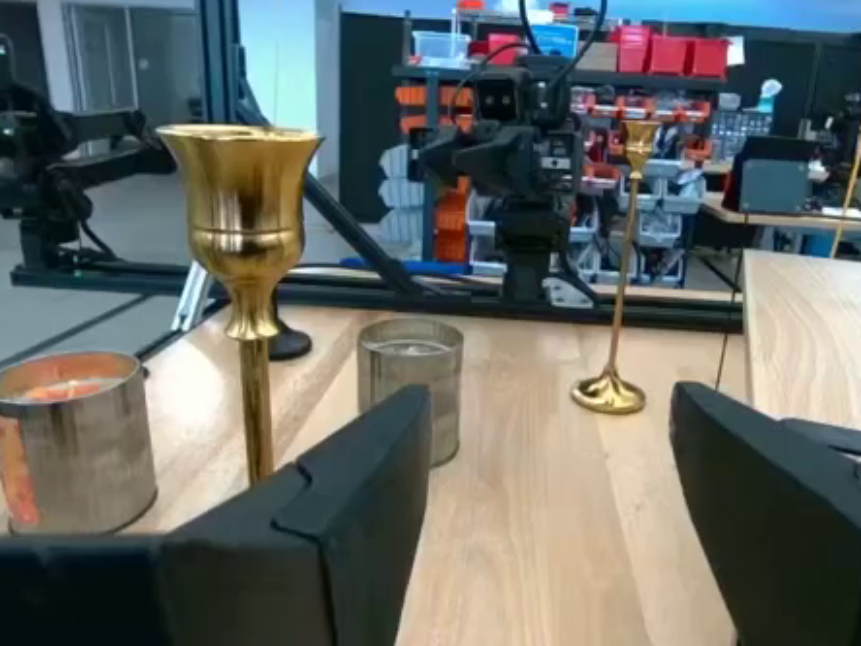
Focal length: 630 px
fingers to the grey metal cup at 74,462 forward along the gripper's pointing direction ... 19.4cm
Image-frame vertical shift to point the gripper at the grey metal cup at 74,462 ... Down
end effector lateral offset to the grey metal cup at 74,462 ... Left 23.9cm
